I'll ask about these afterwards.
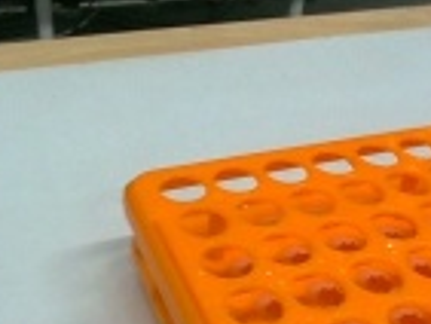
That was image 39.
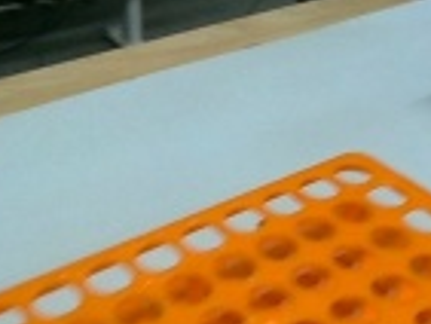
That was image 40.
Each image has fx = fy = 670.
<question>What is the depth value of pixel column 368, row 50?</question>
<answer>Approx. 58.0cm</answer>
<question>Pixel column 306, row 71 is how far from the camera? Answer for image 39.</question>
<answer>Approx. 47.9cm</answer>
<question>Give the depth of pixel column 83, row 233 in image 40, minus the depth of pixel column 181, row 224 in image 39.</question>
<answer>11.6cm</answer>
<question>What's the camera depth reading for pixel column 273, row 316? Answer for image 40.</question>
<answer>Approx. 25.0cm</answer>
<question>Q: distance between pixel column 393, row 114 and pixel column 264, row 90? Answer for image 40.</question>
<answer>Approx. 9.8cm</answer>
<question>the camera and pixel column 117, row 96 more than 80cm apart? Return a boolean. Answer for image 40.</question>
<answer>False</answer>
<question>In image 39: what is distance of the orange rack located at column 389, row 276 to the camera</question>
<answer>Approx. 23.0cm</answer>
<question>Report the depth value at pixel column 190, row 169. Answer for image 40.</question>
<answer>Approx. 41.6cm</answer>
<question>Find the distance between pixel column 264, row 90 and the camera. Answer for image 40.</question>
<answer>Approx. 51.2cm</answer>
